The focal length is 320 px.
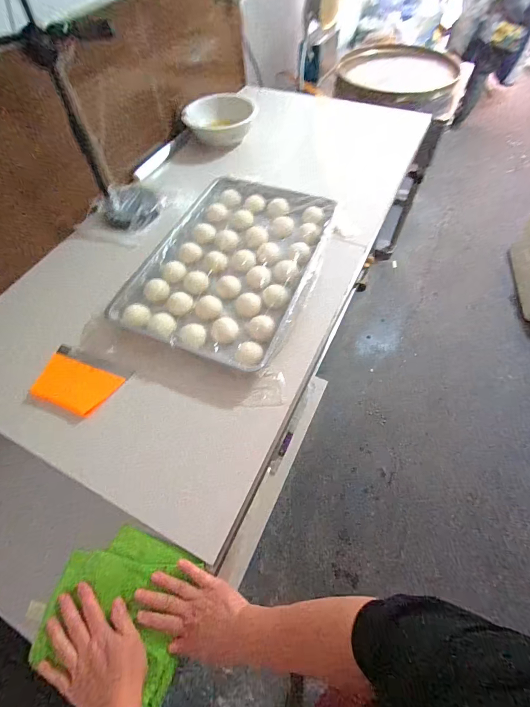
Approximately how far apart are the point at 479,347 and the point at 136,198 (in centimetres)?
174.3

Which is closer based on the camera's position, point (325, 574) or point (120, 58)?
point (120, 58)

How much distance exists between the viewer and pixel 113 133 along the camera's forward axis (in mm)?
1043

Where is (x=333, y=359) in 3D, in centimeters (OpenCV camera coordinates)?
(37.3, 3.1, 175.6)

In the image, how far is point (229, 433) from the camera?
0.65 m

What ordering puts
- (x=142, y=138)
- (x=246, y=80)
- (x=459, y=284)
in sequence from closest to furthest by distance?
(x=142, y=138) < (x=246, y=80) < (x=459, y=284)

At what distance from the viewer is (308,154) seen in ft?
4.70

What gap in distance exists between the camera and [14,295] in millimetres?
892

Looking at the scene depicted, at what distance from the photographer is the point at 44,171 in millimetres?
878

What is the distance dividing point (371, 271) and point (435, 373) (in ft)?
2.59

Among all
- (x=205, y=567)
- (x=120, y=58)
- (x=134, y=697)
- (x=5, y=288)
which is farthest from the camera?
(x=120, y=58)

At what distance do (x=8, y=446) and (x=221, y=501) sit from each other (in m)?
0.50

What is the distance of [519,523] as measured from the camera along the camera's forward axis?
1358mm

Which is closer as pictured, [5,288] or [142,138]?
[5,288]

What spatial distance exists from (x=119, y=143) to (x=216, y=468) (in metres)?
1.09

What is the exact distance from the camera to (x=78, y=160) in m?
0.92

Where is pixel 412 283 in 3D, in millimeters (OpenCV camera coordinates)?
(978, -465, 2141)

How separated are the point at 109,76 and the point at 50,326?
0.79m

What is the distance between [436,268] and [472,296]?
284 mm

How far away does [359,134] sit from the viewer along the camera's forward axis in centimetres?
136.7

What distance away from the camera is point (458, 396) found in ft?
5.35

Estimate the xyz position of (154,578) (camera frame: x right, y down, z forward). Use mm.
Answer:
(-170, 345, 496)
